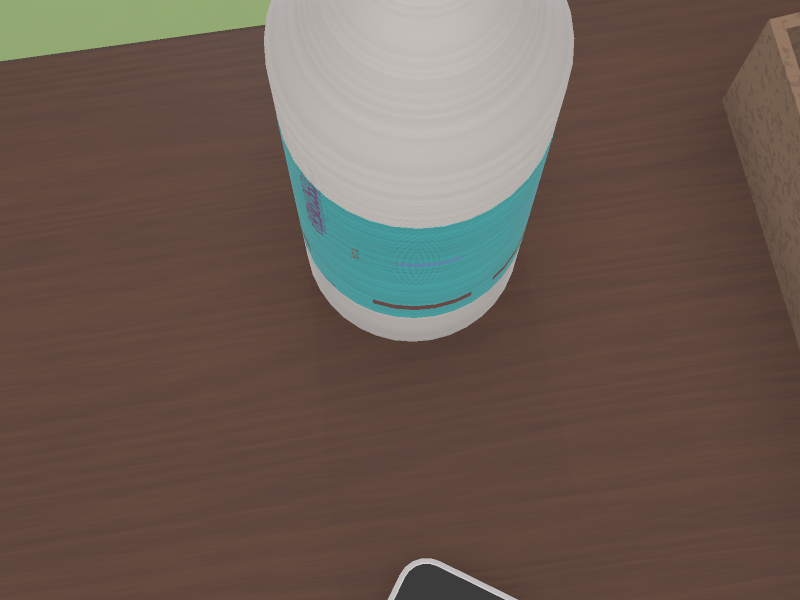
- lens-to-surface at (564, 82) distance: 381 millimetres
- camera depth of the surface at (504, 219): 436 millimetres
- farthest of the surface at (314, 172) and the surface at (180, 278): the surface at (180, 278)
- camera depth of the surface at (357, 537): 543 millimetres
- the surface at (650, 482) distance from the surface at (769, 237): 98 millimetres
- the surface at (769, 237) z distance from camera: 562 millimetres
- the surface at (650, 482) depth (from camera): 548 millimetres
